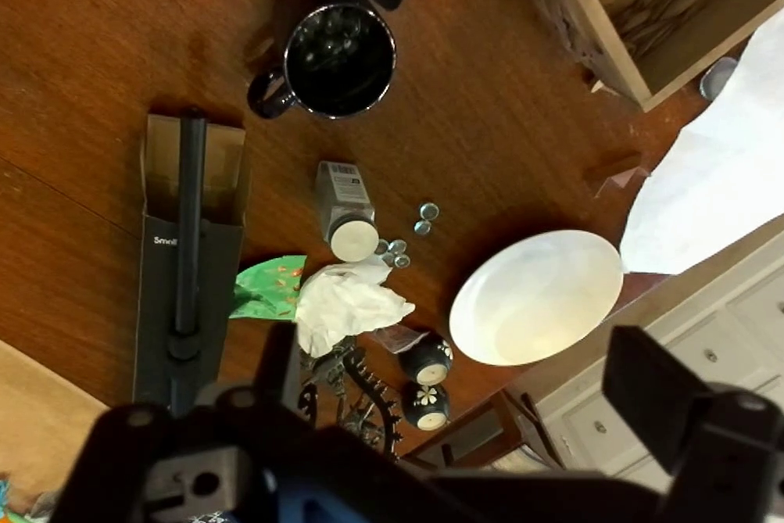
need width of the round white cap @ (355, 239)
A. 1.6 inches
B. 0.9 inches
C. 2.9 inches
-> A. 1.6 inches
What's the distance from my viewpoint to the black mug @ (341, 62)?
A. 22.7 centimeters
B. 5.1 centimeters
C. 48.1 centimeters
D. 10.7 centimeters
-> C. 48.1 centimeters
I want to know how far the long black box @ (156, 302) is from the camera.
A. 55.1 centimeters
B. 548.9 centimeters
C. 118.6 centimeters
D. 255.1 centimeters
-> A. 55.1 centimeters
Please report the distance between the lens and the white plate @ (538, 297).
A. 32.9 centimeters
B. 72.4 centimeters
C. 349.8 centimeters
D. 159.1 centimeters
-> B. 72.4 centimeters
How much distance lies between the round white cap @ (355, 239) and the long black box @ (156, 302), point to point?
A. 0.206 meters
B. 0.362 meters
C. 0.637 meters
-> A. 0.206 meters
